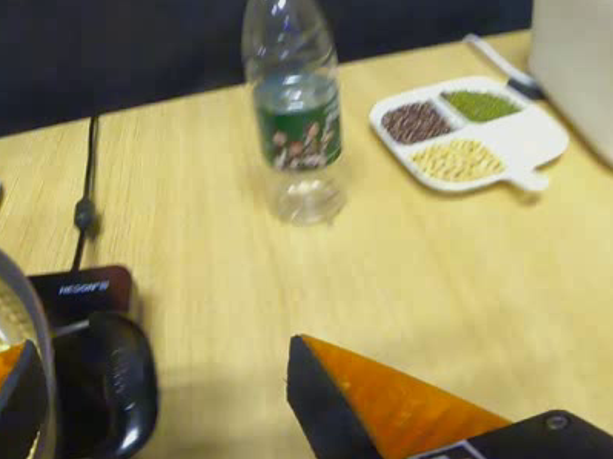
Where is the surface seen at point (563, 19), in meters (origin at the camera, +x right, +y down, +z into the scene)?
(0.246, -0.187, 0.359)

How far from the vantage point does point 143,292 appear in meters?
0.326

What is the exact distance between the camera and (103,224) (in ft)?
1.261

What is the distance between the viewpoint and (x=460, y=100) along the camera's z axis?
0.441 meters

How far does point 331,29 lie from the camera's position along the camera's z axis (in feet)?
1.872

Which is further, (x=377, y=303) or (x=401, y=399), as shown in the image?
(x=377, y=303)

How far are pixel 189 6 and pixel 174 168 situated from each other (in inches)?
9.30

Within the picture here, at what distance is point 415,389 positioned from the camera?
123mm

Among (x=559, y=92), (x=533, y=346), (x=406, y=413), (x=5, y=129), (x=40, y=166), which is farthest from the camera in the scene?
(x=5, y=129)

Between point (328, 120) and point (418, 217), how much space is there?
0.110m

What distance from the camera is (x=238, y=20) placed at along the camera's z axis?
1.743 ft

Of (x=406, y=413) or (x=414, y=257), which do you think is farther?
(x=414, y=257)

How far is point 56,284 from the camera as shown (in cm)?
27.3

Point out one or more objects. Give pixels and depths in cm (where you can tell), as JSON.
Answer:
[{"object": "cable", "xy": [89, 168]}, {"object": "cooktop", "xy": [79, 295], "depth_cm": 26.6}, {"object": "wooden table", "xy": [555, 313], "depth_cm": 27.8}, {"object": "water bottle", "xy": [294, 91]}]

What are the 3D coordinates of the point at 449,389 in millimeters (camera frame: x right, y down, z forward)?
(84, 101, 254)

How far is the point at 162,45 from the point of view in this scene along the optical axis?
524 millimetres

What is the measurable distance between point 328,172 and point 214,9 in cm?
32.1

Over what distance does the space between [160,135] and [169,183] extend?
0.309 ft
